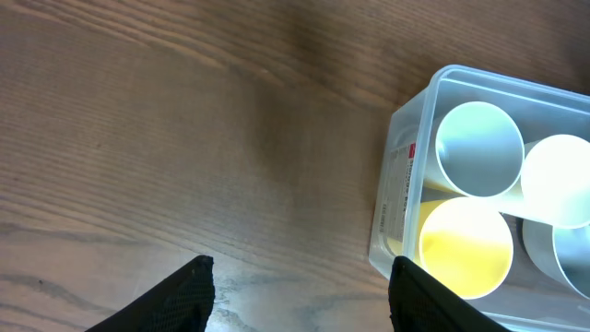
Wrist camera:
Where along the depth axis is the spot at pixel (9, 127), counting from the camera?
26.8 centimetres
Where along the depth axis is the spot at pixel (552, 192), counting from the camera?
23.3 centimetres
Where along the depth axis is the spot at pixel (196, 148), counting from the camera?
28.9 centimetres
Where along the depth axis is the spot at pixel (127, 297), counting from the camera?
27.1 centimetres
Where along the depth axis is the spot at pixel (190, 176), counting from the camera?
28.7 centimetres
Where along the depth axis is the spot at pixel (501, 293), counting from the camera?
31.8 centimetres
